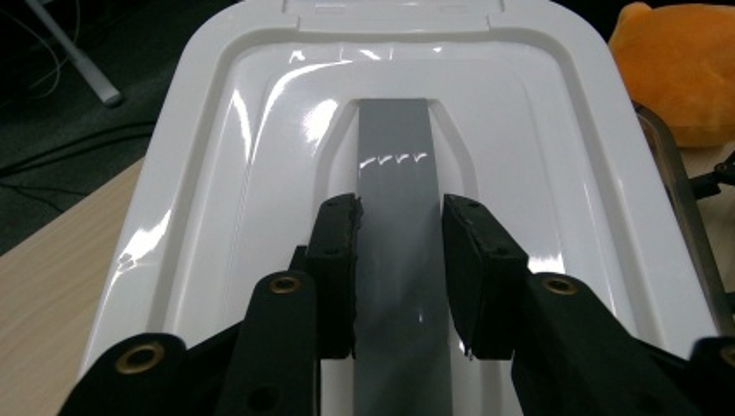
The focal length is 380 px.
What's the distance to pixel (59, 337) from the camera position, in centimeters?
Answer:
approximately 31.4 cm
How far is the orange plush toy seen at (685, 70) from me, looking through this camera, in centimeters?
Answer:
approximately 30.7 cm
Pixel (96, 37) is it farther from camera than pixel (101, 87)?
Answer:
yes
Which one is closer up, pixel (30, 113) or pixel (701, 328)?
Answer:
pixel (701, 328)
